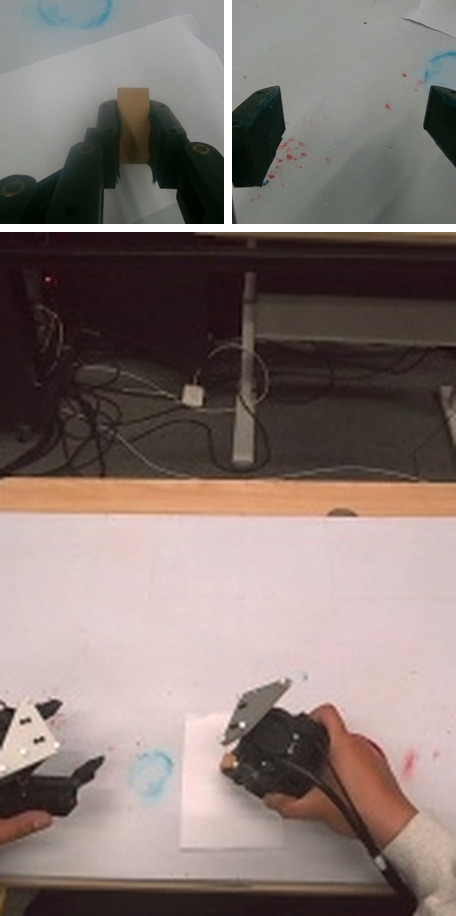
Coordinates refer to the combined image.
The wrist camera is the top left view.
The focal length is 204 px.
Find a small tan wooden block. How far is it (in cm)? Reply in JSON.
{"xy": [132, 122], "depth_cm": 9.1}
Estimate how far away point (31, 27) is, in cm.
12.7
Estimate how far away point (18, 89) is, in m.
0.12
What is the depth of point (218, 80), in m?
0.12
